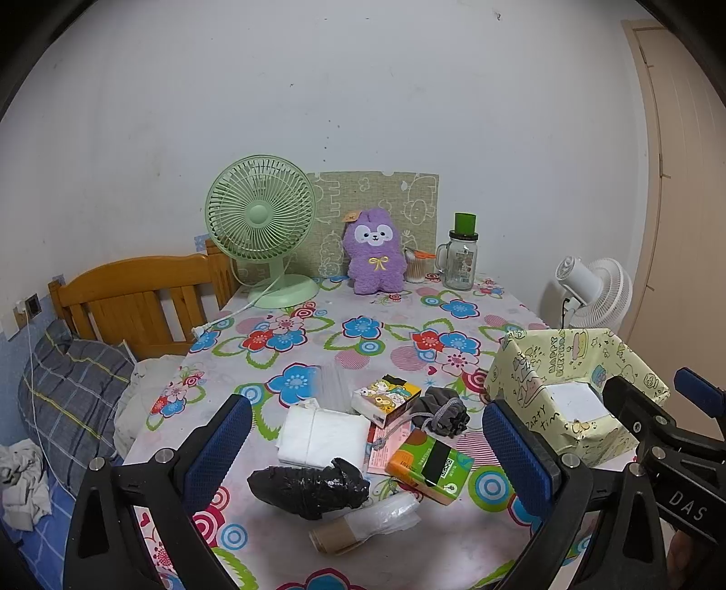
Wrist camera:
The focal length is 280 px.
With the black plastic bag @ (x=310, y=490) as reference, camera depth of the cartoon tissue pack @ (x=385, y=397): farther.
The black plastic bag @ (x=310, y=490), as compared with the green tissue pack @ (x=431, y=465), is found further to the left in the image.
In this shot, the vertical image direction of the black plastic bag @ (x=310, y=490) with respect to the green fan is down.
The white folded cloth @ (x=321, y=438), when compared with the wooden bed headboard @ (x=131, y=300) in the photo, sits on the right.
Looking at the image, the black plastic bag @ (x=310, y=490) is positioned relative to the cartoon tissue pack @ (x=385, y=397) in this vertical direction: down.
